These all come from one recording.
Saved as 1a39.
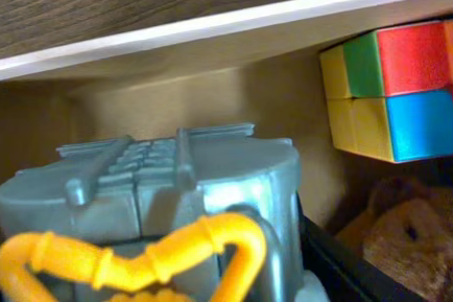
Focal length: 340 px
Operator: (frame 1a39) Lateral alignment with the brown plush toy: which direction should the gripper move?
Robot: Right.
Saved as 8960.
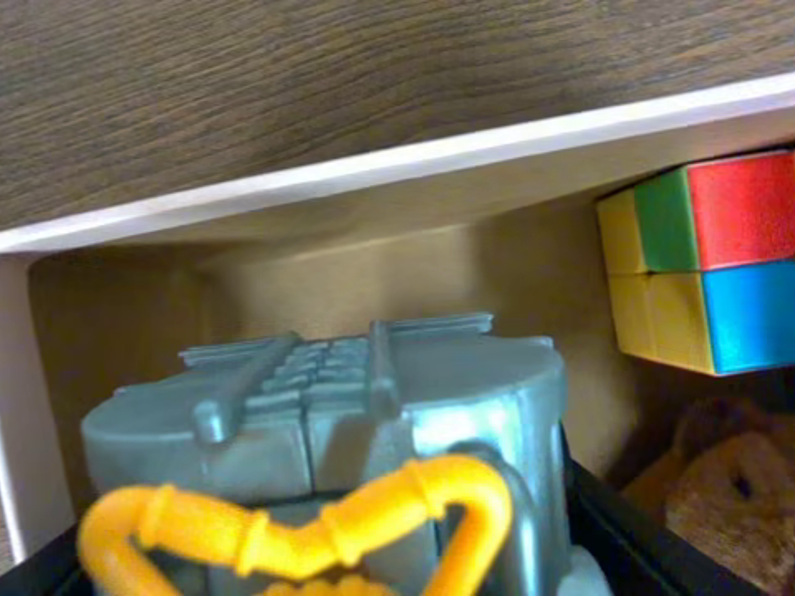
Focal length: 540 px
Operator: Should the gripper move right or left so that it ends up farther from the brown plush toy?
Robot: Left.
